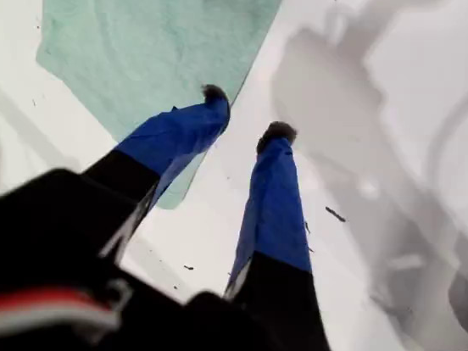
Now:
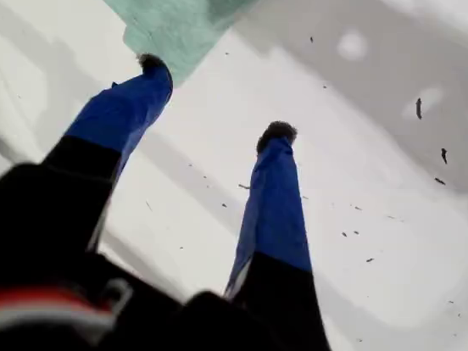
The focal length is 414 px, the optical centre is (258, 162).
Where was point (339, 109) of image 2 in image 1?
[240, 195]
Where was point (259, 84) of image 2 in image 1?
[192, 178]
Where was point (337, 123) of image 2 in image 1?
[240, 205]
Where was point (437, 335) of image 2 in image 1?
out of view
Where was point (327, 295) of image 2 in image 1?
out of view
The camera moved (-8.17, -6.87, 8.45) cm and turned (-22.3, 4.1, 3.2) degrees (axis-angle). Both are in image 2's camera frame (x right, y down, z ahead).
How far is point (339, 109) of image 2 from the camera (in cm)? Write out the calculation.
Match in image 1: (240, 195)
Lens distortion: small
Without the rotation = (240, 195) rotated by (22.3, -4.1, -3.2) degrees = (206, 31)
Shift in x = 206 - 339 = -133 px
Pixels from centre = 206 - 258 = -52 px
Depth = (focal length · move right - pixels from centre · move ahead) / shift = (414 · (-8.17) - (-52) · 8.45) / (-133) = (-3382.38 - (-439.4)) / (-133) = -2942.98 / (-133) = 22.1 cm
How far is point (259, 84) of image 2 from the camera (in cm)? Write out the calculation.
Match in image 1: (192, 178)
Lens distortion: small
Without the rotation = (192, 178) rotated by (22.3, -4.1, -3.2) degrees = (152, 15)
Shift in x = 152 - 259 = -107 px
Pixels from centre = 152 - 258 = -106 px
Depth = (focal length · move right - pixels from centre · move ahead) / shift = (414 · (-8.17) - (-106) · 8.45) / (-107) = (-3382.38 - (-895.7)) / (-107) = -2486.68 / (-107) = 23.2 cm
